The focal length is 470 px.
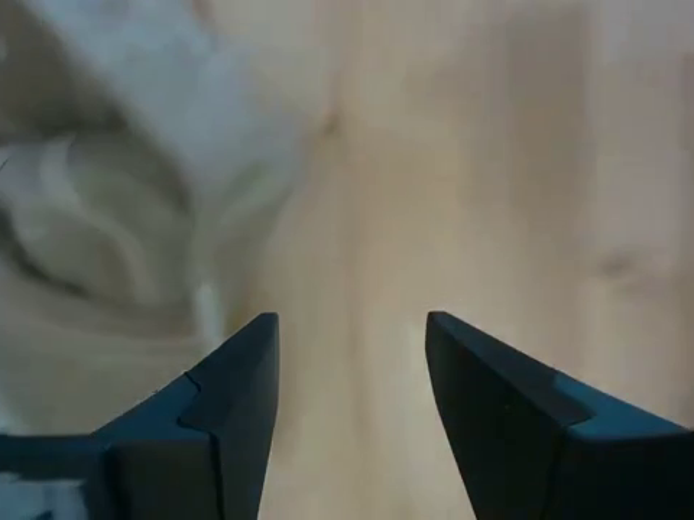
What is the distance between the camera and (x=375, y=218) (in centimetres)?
18.9

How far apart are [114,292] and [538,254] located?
186mm

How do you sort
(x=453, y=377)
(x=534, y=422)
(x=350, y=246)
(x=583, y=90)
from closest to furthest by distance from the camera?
(x=534, y=422)
(x=453, y=377)
(x=583, y=90)
(x=350, y=246)

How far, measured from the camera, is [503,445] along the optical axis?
2.87 inches

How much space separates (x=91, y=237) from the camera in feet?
0.68

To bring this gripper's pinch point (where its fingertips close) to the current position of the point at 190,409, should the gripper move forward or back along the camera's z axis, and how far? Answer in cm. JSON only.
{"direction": "back", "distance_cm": 4.8}

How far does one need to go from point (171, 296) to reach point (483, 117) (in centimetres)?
15.4

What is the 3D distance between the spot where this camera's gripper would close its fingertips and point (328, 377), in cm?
11.0

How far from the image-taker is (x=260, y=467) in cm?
8.5

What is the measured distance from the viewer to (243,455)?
0.07m

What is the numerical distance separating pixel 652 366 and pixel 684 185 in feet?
0.22

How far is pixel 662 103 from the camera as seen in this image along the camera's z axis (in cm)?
15.5

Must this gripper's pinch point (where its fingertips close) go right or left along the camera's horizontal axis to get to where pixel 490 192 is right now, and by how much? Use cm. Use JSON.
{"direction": "right", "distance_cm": 4.8}

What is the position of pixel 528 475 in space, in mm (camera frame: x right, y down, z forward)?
(25, 30, 67)

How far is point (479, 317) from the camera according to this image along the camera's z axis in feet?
0.62

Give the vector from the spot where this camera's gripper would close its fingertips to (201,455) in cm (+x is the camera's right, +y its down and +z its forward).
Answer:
(-2.1, 0.4, -5.7)

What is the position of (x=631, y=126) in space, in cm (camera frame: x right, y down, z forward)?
(9.3, -4.4, 15.9)

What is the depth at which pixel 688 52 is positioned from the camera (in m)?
0.15

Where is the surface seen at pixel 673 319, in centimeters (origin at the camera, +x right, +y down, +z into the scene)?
(11.5, 2.1, 17.2)

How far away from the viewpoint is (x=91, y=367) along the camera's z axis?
0.23 m

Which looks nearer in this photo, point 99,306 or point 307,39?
point 307,39

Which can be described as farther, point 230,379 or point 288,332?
point 288,332

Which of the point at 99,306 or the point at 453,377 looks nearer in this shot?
the point at 453,377

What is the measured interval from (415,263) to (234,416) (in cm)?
13.3

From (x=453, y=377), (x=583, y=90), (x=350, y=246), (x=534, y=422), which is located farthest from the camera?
(x=350, y=246)

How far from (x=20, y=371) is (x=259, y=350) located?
0.742ft

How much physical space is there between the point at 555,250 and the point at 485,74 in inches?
2.67
